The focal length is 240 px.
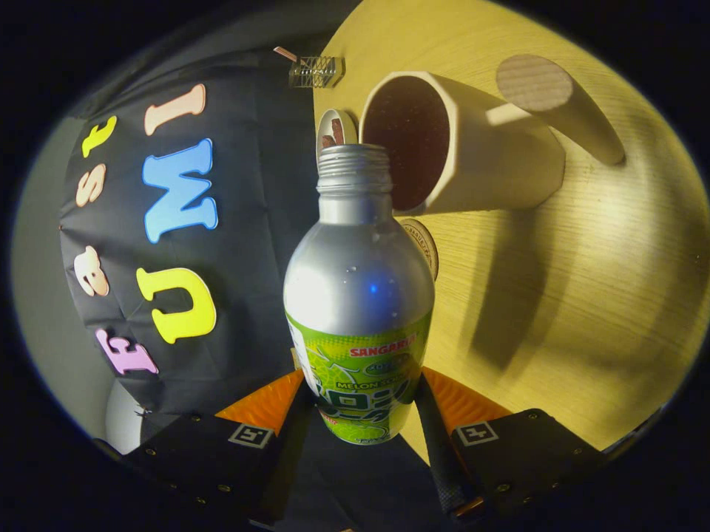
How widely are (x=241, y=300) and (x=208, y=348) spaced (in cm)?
27.1

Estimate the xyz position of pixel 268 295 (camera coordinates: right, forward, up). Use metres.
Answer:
(-0.292, 0.780, -0.114)

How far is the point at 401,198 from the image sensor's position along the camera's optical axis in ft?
0.425

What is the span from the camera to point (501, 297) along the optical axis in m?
0.203

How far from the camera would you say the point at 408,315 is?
8.1 centimetres

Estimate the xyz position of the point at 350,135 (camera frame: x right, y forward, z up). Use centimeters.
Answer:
(-0.9, 35.1, 25.1)

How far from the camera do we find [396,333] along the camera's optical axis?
0.081 meters

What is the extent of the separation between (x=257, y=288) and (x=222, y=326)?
0.215 metres

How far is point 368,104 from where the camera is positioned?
121 mm

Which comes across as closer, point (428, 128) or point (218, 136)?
point (428, 128)

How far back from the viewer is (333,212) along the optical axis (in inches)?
3.36

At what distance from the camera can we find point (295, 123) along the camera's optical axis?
2.286 ft

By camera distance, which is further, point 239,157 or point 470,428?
point 239,157

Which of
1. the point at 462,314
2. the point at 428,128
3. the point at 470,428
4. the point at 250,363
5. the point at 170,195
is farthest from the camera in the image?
the point at 250,363

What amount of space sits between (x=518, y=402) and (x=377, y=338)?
0.252 m

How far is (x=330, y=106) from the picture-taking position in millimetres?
460

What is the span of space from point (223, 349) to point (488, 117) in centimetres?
97.4

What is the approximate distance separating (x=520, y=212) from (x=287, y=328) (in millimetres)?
814

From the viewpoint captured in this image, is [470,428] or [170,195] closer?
[470,428]

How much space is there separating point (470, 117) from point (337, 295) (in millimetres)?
94

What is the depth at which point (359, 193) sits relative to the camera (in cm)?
8.1

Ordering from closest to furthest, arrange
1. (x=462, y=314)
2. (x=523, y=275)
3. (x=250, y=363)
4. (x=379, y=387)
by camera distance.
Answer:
1. (x=379, y=387)
2. (x=523, y=275)
3. (x=462, y=314)
4. (x=250, y=363)

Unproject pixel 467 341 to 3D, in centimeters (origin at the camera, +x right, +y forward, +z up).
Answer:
(13.6, 26.0, -10.5)
